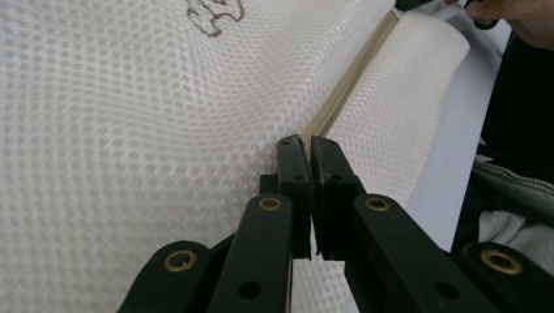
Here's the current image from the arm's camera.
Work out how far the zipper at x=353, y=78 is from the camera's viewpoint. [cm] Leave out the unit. 18.3
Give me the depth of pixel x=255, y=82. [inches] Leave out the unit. 5.8
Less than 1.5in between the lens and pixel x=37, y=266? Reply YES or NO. NO
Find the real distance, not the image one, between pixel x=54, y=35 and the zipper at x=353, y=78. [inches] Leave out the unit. 6.0
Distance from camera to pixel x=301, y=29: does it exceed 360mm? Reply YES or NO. NO
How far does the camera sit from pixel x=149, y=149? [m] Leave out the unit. 0.102
